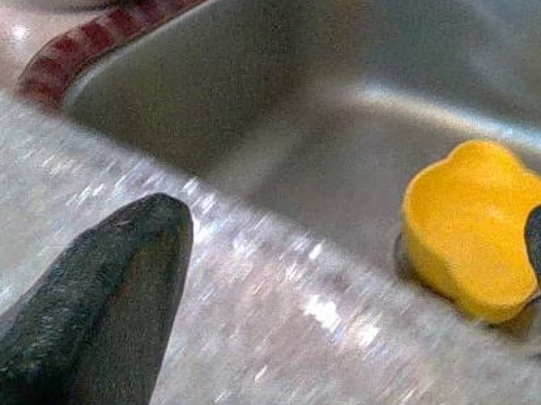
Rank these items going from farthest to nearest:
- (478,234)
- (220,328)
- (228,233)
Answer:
1. (478,234)
2. (228,233)
3. (220,328)

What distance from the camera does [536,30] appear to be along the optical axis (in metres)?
0.365

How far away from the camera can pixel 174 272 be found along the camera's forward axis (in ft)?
0.300

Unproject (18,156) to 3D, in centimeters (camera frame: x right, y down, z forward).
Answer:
(-8.0, -1.5, 17.3)

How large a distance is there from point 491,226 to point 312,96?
198mm

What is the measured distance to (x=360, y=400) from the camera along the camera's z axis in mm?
104

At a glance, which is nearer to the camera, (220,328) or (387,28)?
(220,328)

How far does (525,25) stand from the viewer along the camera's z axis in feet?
1.206

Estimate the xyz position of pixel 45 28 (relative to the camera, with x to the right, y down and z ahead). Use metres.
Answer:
(-0.120, -0.094, 0.285)

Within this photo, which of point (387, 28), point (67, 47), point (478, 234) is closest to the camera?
point (67, 47)

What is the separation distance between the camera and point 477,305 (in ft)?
0.908

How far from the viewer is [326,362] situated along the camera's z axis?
0.111 m

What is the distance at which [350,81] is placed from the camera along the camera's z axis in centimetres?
46.3

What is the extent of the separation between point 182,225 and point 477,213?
29.9cm

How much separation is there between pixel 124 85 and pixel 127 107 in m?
0.013

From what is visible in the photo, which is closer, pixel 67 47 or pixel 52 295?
pixel 52 295

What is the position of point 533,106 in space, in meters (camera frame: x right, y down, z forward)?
(0.211, -0.077, 0.399)

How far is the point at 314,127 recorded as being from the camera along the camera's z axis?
45.5 cm

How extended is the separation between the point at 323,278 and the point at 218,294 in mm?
25

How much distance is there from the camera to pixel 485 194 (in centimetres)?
35.0

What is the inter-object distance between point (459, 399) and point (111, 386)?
0.068 m

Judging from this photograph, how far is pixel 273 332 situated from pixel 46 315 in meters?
0.061

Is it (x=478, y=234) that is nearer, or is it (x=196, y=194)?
(x=196, y=194)
